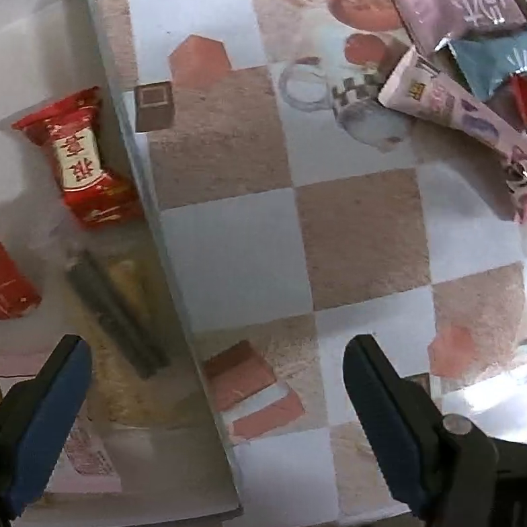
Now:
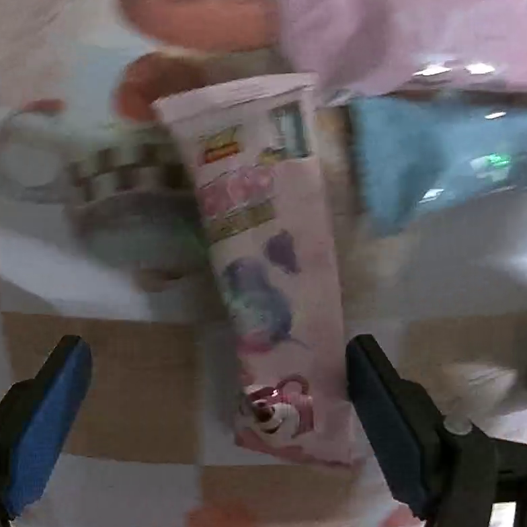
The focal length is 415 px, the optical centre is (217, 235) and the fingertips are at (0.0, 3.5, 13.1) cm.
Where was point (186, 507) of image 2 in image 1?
[428, 338]
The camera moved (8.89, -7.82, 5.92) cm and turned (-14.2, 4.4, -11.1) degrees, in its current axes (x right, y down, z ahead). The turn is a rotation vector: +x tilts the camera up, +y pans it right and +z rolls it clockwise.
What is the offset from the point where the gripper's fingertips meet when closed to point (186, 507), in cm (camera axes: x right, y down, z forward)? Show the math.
In image 1: (428, 338)
Lens distortion: too large to triangulate
Depth ≈ 12.3 cm
Right of the camera ≈ -1.1 cm
Down from the camera ≈ 9.6 cm
From the fingertips = (right, down, depth) − fingertips = (-1.1, 9.6, 12.3) − (0.0, 3.5, 13.1) = (-1.1, 6.1, -0.8) cm
Between the fingers? no
